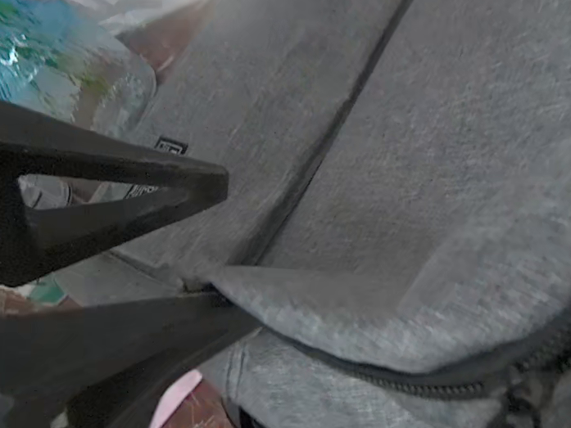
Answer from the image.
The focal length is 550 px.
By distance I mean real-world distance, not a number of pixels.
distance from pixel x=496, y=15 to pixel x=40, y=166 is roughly sixteen centimetres
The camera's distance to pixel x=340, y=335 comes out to fourteen centimetres.
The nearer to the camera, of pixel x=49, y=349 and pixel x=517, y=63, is pixel x=49, y=349.
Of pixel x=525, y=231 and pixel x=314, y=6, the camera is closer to pixel x=525, y=231.
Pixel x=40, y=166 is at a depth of eighteen centimetres.
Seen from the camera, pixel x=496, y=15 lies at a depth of twenty-one centimetres.
